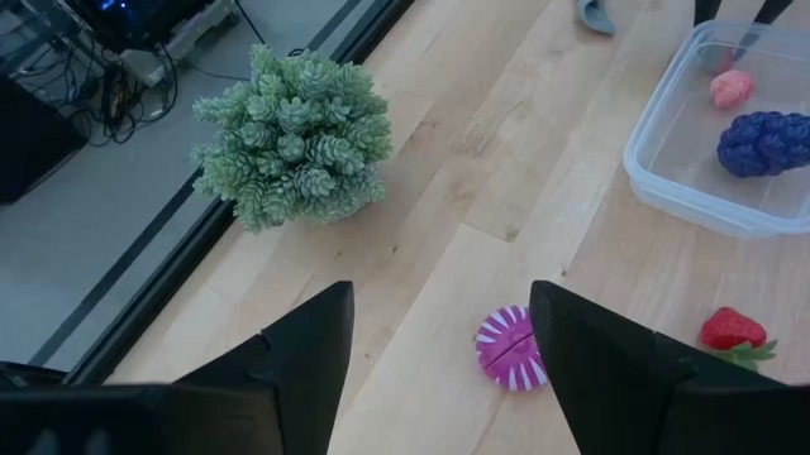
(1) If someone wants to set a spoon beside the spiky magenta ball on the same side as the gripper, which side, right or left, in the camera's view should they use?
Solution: left
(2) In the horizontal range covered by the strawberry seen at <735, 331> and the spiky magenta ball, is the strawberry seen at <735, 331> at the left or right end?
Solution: right
